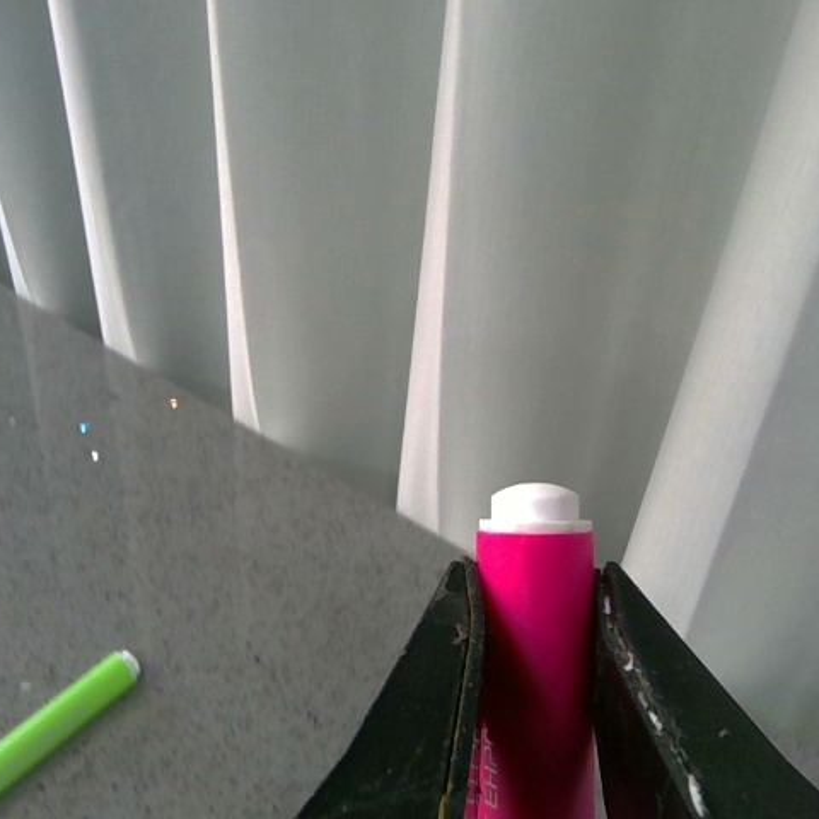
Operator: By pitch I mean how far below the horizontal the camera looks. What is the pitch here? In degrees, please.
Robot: 32
